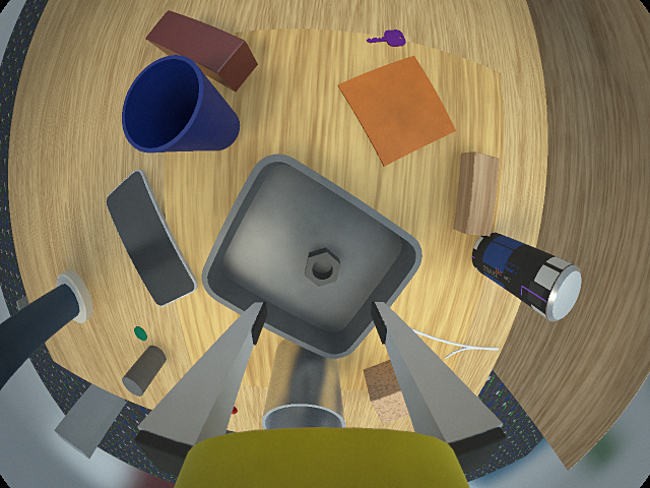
Question: Judging from the image, how far is the nut near (326,276) from the box near (385,392) in mm?
Answer: 157

Question: Depth to the nut near (326,276), please. Measure in mm.
Answer: 249

Question: Camera distance of the tile near (397,109) in mm?
Answer: 217

Question: The block near (476,193) is further than the cup near (172,108) by how much in mm?
Answer: 56

Question: How far is the mug near (303,387) away from the can near (528,273) in mm?
Answer: 225

Question: Distance of the tray near (284,247) from camera < 400 millimeters?
Answer: yes

Question: If I'm looking through this camera, how far away is the mug near (303,387) in mm?
Answer: 196

